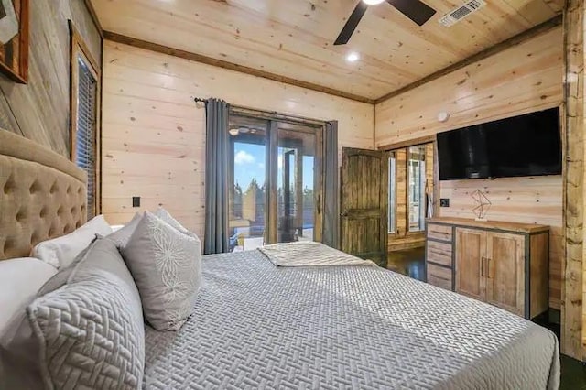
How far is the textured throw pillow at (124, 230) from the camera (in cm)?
127.4
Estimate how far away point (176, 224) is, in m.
1.702
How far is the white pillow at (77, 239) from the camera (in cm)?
116.1
